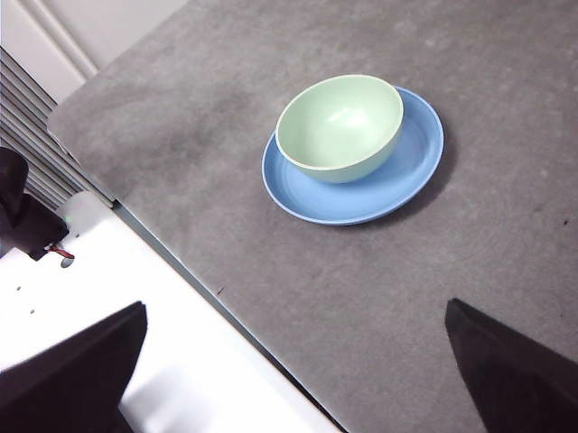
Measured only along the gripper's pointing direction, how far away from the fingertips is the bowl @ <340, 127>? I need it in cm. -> Approximately 37.8 cm.
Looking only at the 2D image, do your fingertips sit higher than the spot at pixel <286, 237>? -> No.
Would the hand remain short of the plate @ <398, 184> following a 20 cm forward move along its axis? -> Yes
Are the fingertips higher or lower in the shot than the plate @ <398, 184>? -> The fingertips are lower in the shot.
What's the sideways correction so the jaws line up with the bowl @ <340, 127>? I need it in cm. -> 5.2 cm to the right to line up with the bowl @ <340, 127>.
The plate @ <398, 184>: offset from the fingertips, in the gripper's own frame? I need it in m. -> In the end effector's own frame, reaching the plate @ <398, 184> takes a move of 0.106 m to the right, 0.051 m down and 0.300 m forward.
